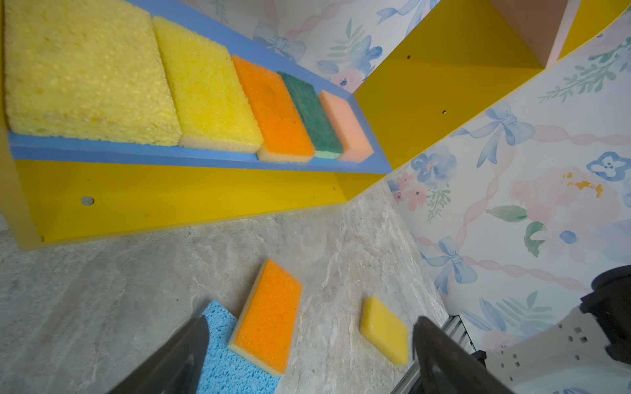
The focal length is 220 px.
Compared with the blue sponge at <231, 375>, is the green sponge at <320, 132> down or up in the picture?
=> up
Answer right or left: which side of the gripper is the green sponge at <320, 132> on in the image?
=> right
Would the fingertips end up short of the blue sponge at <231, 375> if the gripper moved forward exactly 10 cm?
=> no
